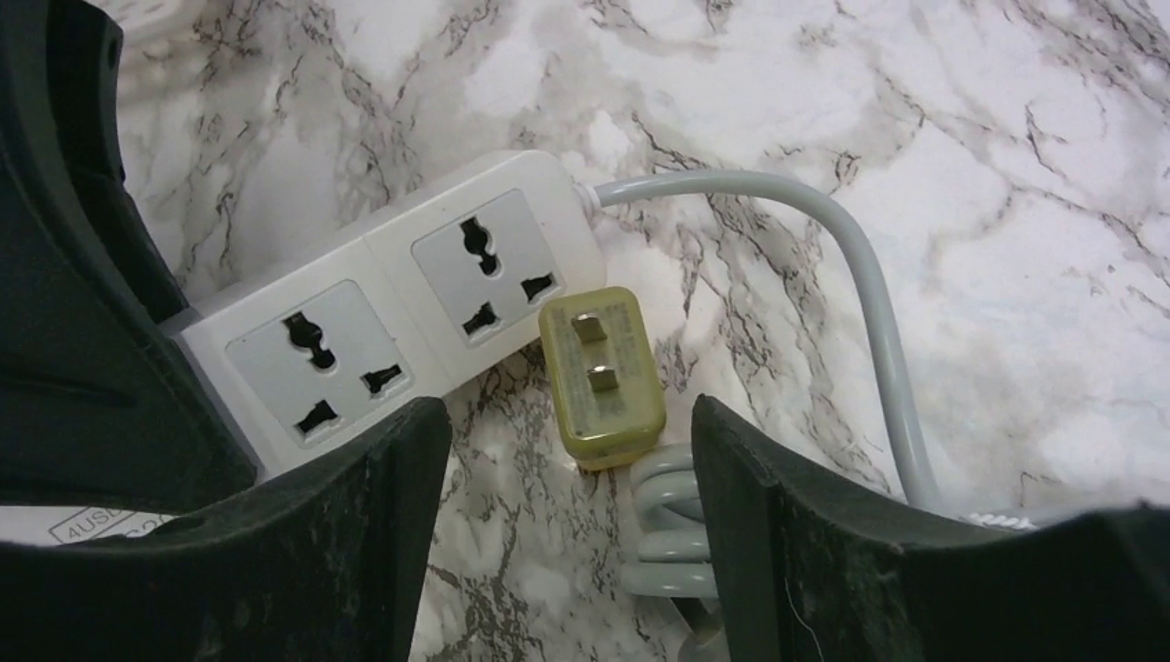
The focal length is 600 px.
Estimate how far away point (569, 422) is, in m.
0.147
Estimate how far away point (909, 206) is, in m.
0.209
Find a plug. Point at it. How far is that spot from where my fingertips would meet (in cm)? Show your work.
Where the fingertips would meet: at (567, 410), depth ≈ 14.9 cm
Plug: at (599, 357), depth ≈ 15.1 cm
Forward = object depth − fingertip depth = 15.1 − 14.9 = 0.2 cm
Right of the fingertips ≈ 0.8 cm
Down from the fingertips ≈ -1.3 cm
Straight-line distance = √(forward² + right² + down²) = √(0.2² + 0.8² + (-1.3)²) = 1.5 cm
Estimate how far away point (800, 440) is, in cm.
18.4
